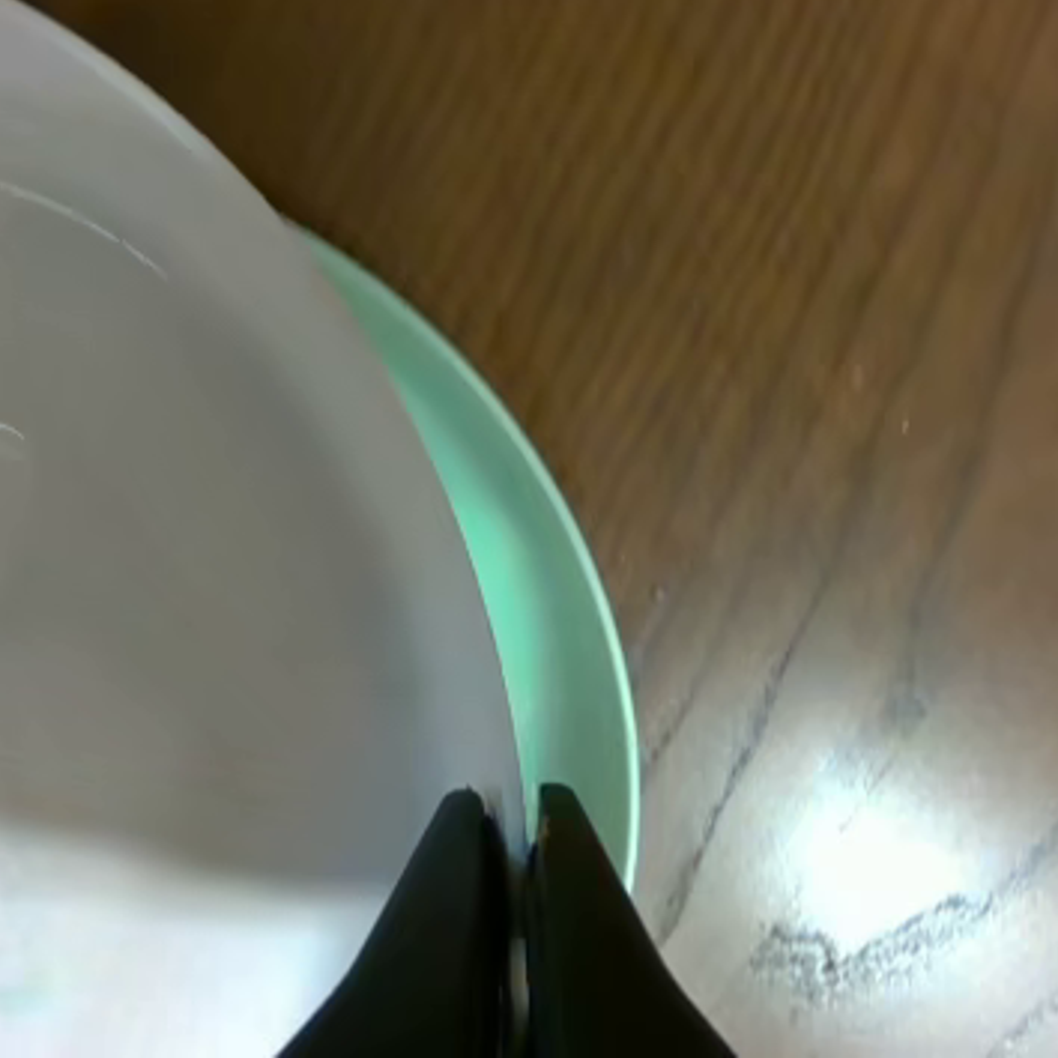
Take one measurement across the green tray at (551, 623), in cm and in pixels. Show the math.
True size ≈ 9.3 cm
Edge pixels: (417, 316), (632, 874)
Size in the image = √((632 - 417)² + (874 - 316)²) = 598 px
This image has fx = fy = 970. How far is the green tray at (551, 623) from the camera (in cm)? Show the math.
Depth = focal length × true size / size in the image = 970 × 9.3 / 598 = 15.1 cm
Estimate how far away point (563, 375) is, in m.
0.161
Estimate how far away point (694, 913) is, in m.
0.174
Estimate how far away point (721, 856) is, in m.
0.172
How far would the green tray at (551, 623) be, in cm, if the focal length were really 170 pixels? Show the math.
Depth = focal length × true size / size in the image = 170 × 9.3 / 598 = 2.6 cm
